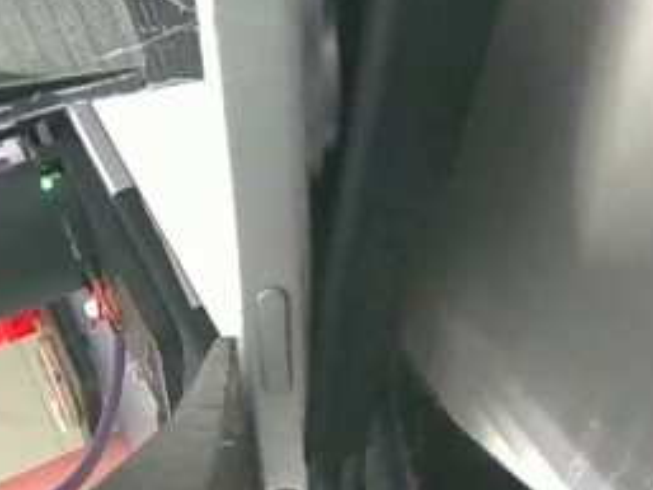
Point (588, 338) — depth (mm)?
115 millimetres
Depth of point (100, 283) from the viewer (mm)?
436 millimetres
What's the camera depth reading for point (496, 110) (mm)?
115 millimetres
